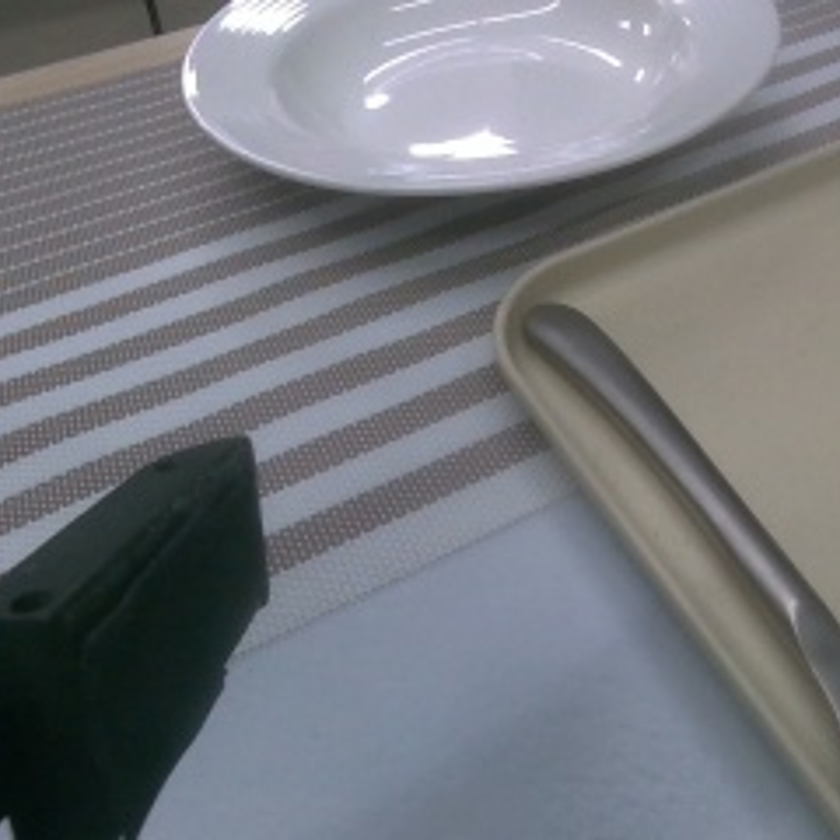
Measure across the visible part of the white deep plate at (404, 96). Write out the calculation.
Physical size ≈ 18.1 cm
Edges: (187, 98), (740, 98)
Apparent size = 740 - 187 = 553 px
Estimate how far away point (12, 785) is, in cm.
6.0
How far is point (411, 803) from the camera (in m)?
0.143
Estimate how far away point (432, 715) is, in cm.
15.3
